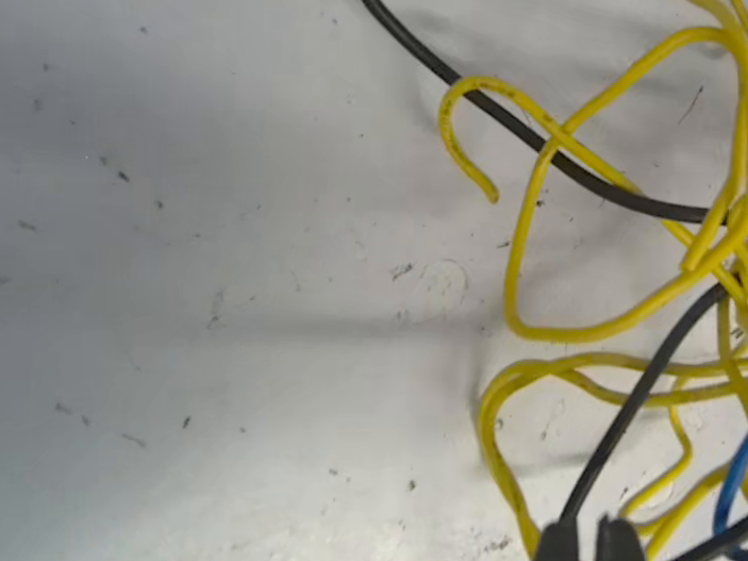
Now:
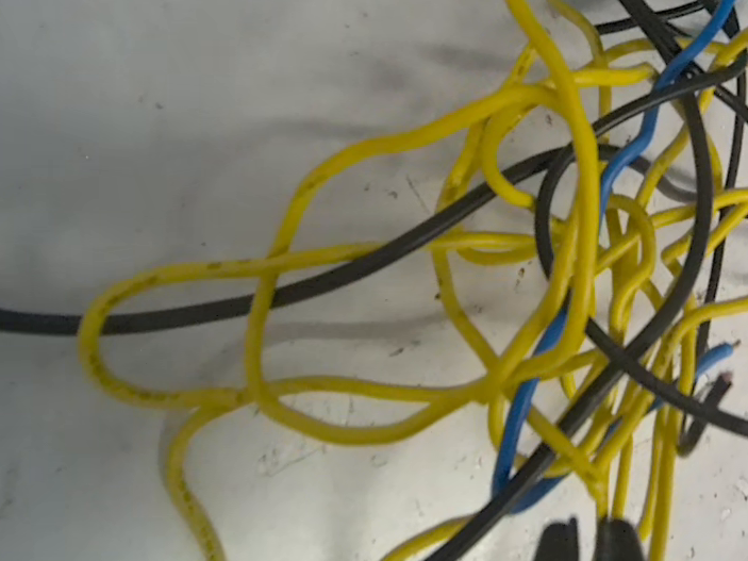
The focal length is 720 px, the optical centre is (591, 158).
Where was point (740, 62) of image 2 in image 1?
moved
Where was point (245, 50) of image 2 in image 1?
out of view
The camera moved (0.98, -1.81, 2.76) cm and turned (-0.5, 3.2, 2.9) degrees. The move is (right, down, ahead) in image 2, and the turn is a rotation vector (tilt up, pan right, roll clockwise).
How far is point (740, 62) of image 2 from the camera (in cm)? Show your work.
Same point in image 1: it moved, so can't triangulate
Depth by eye ≈ 16.0 cm
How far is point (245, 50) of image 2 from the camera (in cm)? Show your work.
Same point in image 1: out of view, so can't triangulate
Depth by eye ≈ 13.7 cm
